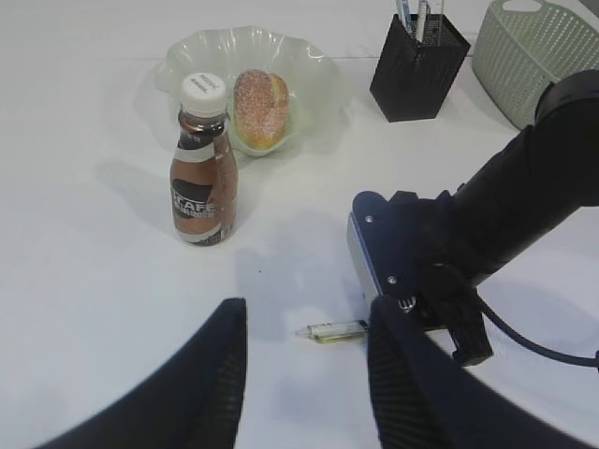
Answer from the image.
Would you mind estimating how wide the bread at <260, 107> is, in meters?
Somewhere near 0.061 m.
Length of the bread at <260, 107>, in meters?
I'd put the bread at <260, 107> at 0.089 m.
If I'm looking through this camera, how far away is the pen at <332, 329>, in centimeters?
Roughly 40.1 cm.
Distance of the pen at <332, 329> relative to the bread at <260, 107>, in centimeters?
Around 24.4 cm.
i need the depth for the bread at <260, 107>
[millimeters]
Roughly 493 mm.
